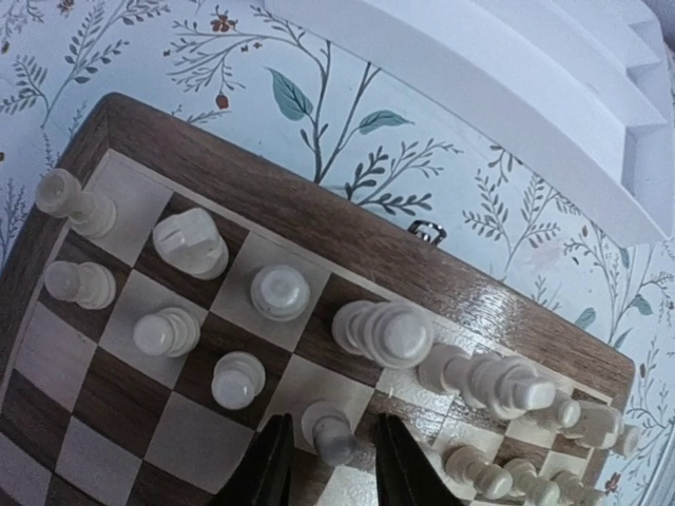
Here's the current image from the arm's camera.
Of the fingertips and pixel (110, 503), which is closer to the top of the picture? the fingertips
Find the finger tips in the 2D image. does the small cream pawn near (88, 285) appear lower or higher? higher
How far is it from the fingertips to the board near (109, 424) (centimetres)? 7.8 centimetres
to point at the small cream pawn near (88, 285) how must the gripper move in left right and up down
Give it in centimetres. left by 7.5 centimetres and up by 3.8 centimetres
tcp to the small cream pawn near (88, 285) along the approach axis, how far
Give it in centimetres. 1.5 centimetres
